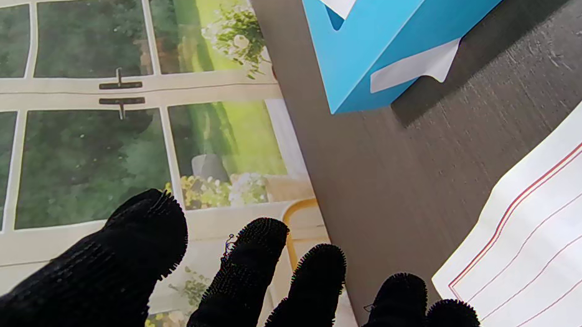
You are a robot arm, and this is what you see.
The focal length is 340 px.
measured depth of the point at (295, 113) (mm): 578
measured depth of the point at (134, 274) (mm): 67
measured depth of the point at (505, 320) (mm): 237
measured depth of the point at (85, 114) (mm): 490
measured depth of the point at (122, 267) (mm): 65
measured depth of the point at (497, 32) (mm): 230
the point at (128, 241) z distance from camera (mm): 70
